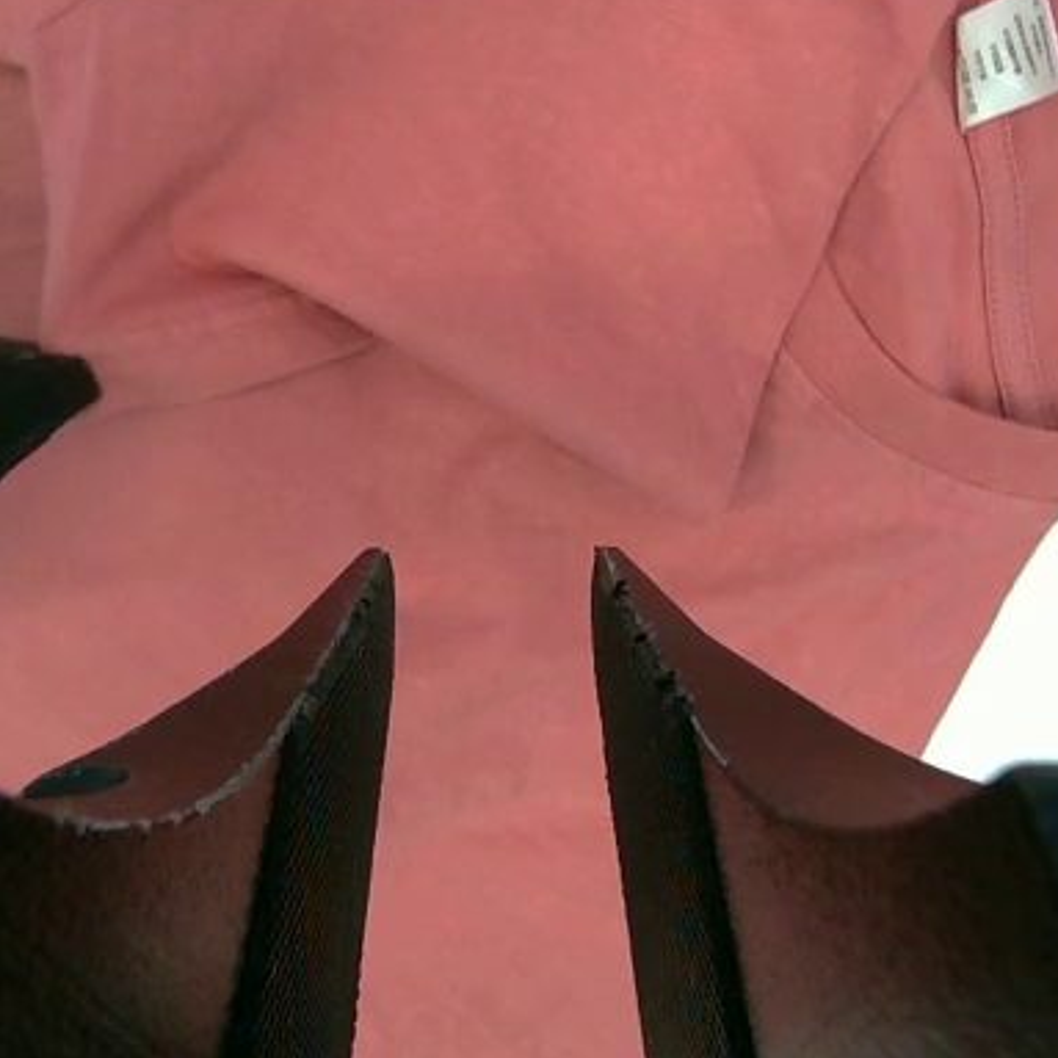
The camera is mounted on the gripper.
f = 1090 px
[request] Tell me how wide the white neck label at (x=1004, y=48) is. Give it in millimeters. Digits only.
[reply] 21
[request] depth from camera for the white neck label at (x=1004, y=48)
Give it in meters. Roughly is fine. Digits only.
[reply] 0.24
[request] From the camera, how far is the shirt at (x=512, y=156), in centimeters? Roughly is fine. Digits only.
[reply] 28
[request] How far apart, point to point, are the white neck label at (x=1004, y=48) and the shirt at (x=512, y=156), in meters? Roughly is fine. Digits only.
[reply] 0.12
